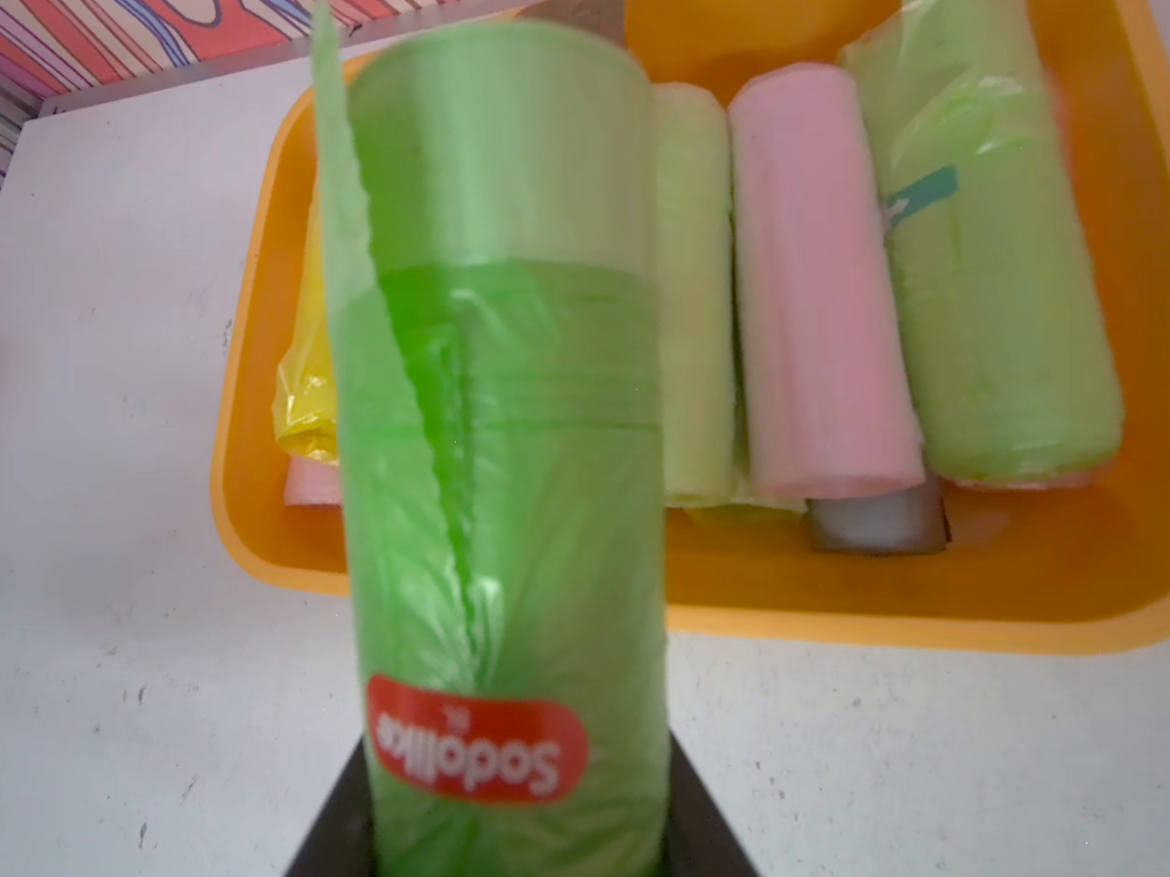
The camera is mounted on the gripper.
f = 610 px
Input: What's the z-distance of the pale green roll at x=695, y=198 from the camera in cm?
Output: 21.0 cm
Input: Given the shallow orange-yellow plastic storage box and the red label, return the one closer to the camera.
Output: The red label
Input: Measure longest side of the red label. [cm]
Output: 2.6 cm
